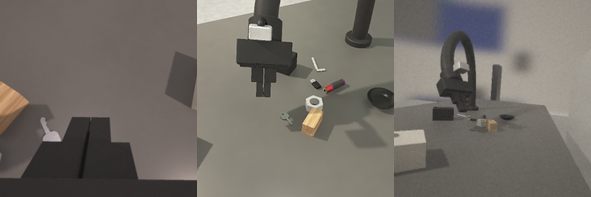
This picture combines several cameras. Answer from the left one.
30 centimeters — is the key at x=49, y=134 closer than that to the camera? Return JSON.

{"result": true}

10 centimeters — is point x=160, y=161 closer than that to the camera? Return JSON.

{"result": false}

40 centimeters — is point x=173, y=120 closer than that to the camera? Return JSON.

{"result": true}

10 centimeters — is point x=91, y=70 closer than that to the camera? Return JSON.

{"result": false}

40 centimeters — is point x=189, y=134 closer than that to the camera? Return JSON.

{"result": true}

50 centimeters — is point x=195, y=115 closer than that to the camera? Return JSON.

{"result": true}

